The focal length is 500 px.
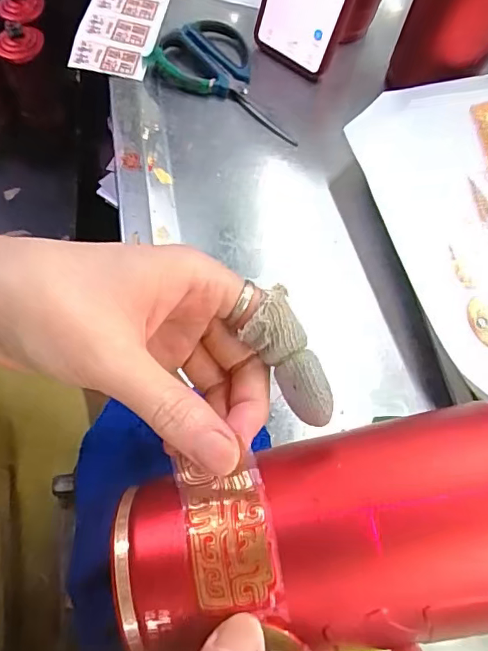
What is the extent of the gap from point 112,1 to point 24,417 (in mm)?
412

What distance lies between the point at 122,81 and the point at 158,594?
1.384 ft

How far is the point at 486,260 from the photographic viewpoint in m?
0.389

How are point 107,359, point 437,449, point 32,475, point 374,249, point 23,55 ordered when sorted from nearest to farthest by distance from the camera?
1. point 107,359
2. point 437,449
3. point 32,475
4. point 374,249
5. point 23,55

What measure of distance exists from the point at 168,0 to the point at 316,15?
17.1 centimetres

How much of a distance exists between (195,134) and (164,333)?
27.2 centimetres

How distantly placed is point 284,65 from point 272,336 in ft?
1.265

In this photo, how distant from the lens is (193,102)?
0.455 m

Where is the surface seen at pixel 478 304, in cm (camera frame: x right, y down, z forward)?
(17.0, -1.4, 37.4)

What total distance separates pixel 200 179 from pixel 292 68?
16.3 cm

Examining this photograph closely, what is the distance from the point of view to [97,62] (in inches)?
17.63

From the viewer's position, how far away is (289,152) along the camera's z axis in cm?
43.5

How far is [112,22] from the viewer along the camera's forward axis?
0.471 metres

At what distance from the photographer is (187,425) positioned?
0.587 ft

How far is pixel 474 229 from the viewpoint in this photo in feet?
1.306

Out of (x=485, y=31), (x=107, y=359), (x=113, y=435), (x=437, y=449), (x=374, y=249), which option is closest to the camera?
(x=107, y=359)

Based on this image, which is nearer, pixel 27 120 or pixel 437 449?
pixel 437 449

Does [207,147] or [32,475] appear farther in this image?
[207,147]

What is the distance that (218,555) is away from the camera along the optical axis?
0.589ft

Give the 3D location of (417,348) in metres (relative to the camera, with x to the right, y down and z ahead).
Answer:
(0.126, 0.018, 0.374)

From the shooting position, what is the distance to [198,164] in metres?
0.424

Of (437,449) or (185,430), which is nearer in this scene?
(185,430)

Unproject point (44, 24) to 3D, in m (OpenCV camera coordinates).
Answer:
(-0.347, -0.519, 0.845)
